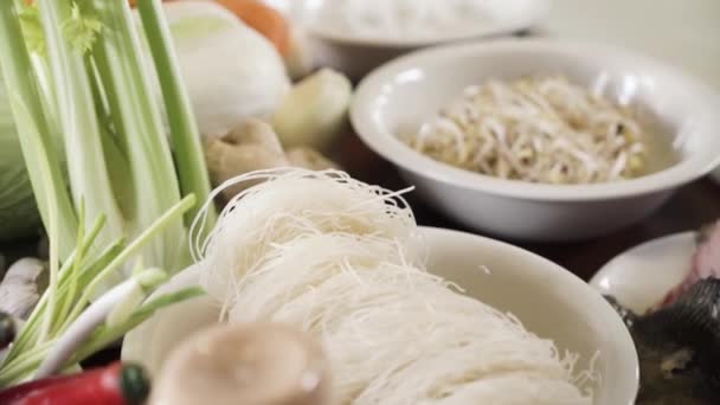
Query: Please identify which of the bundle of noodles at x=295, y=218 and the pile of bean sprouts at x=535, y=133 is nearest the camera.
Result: bundle of noodles
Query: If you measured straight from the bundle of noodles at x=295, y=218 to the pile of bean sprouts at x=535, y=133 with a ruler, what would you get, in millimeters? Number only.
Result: 194
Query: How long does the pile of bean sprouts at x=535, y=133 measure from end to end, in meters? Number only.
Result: 0.120
